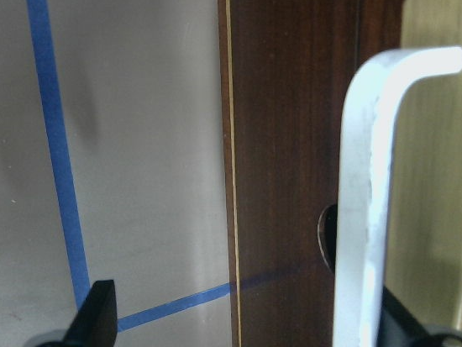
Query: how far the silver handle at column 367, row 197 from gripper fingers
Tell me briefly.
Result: Around 2.9 inches, I'd say.
